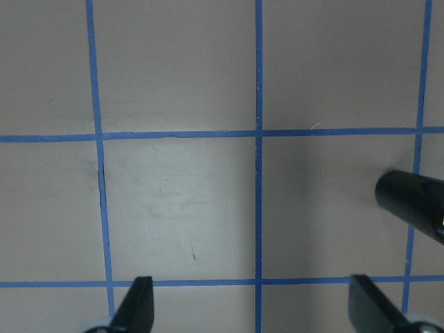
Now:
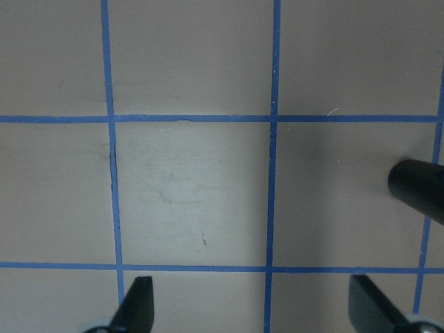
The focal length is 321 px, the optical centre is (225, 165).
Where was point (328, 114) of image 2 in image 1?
[311, 128]
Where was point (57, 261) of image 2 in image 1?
[46, 279]
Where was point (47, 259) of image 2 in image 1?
[36, 278]
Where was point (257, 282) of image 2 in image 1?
[246, 295]
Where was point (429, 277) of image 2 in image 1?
[415, 285]
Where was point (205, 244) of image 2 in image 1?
[195, 258]
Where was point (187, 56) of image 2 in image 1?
[173, 74]
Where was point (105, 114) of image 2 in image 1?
[93, 132]
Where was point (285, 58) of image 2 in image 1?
[268, 75]
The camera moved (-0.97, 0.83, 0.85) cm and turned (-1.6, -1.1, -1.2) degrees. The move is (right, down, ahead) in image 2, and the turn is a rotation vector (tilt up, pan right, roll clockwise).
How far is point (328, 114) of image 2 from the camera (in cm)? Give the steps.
In image 1: (311, 128)
Lens distortion: small
With the camera's turn undone = (311, 128) rotated by (1.6, 1.1, 1.2) degrees = (319, 121)
Disparity in x = 319 − 328 = -9 px, too small to triangulate
Depth by eye ≈ 46.7 cm
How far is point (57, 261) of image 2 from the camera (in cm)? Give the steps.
In image 1: (46, 279)
Lens distortion: small
With the camera's turn undone = (46, 279) rotated by (1.6, 1.1, 1.2) degrees = (53, 264)
Disparity in x = 53 − 57 = -4 px, too small to triangulate
Depth by eye ≈ 51.9 cm
